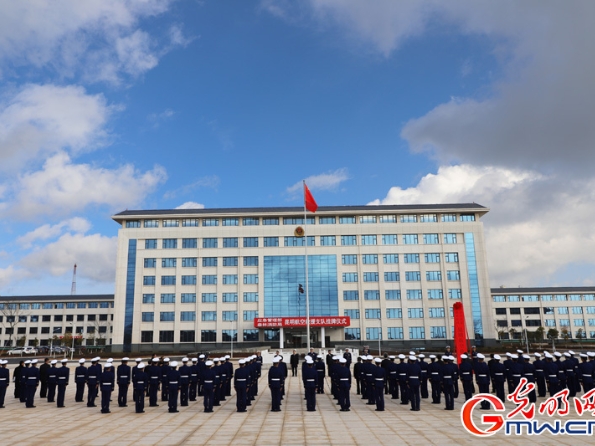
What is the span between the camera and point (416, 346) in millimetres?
61599

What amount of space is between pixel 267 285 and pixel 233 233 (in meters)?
8.79

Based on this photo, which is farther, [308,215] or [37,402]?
[308,215]

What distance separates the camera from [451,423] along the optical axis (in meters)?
12.9

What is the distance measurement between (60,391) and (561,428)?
52.3ft

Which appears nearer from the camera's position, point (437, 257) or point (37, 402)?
point (37, 402)

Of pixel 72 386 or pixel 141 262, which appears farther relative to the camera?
pixel 141 262

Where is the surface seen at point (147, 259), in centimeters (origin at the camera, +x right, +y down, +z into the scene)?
(-2124, 520, 6568)

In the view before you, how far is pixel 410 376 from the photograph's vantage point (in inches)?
619

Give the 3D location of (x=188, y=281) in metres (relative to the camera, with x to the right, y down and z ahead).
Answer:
(-15.28, 8.23, 65.17)

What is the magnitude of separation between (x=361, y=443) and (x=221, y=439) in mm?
3277

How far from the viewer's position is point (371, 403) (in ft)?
56.0

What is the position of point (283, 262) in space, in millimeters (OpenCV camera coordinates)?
(-1957, 5500, 64780)

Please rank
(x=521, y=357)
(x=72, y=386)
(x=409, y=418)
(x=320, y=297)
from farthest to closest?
1. (x=320, y=297)
2. (x=72, y=386)
3. (x=521, y=357)
4. (x=409, y=418)

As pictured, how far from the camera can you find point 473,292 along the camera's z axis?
6389cm

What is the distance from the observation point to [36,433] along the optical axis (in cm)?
1182

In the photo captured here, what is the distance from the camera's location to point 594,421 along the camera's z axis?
38.7 ft

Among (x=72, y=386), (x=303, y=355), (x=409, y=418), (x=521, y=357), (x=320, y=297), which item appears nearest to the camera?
(x=409, y=418)

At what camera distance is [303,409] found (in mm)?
15925

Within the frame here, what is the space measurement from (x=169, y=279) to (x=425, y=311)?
3542 centimetres

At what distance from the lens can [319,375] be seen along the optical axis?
57.2ft

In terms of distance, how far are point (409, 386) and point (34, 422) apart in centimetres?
1181

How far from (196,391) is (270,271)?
149 ft
